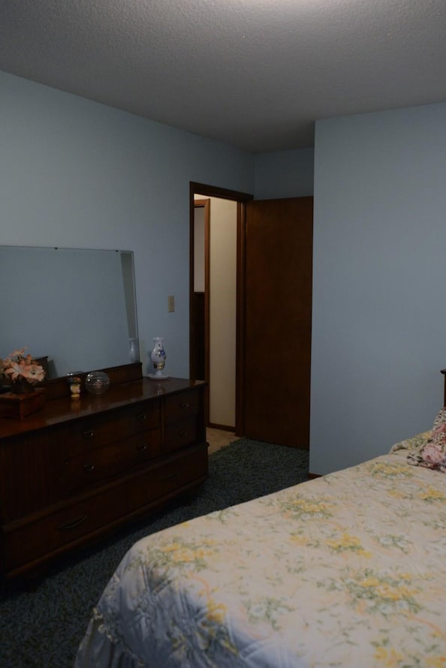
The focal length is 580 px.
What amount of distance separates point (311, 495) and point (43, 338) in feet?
5.87

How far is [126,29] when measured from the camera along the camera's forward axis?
2401 mm

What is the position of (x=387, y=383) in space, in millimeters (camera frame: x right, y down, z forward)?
(1062, 318, 3743)

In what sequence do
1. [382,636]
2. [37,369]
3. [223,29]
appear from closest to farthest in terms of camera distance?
1. [382,636]
2. [223,29]
3. [37,369]

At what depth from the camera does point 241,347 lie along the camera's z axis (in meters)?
5.03

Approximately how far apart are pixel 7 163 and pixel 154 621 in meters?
2.33

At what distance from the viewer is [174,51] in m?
2.63

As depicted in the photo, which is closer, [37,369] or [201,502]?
[37,369]

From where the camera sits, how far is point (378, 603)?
1474 millimetres

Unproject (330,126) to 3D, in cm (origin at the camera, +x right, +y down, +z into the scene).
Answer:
(71, -138, 382)

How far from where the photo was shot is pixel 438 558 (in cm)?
170

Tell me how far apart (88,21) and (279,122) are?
72.3 inches

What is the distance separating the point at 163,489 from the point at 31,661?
4.30 feet

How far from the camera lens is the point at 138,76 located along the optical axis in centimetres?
298

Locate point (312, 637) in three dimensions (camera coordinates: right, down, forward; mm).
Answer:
(210, 710, 1359)

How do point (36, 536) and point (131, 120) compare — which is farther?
point (131, 120)

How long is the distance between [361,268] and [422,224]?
46 cm

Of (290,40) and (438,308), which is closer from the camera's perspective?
(290,40)

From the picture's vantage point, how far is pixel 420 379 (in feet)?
11.9

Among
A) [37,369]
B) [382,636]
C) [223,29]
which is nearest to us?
[382,636]

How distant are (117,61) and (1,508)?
2.11 metres

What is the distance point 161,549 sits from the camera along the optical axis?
1.78m

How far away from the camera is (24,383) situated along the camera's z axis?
283cm
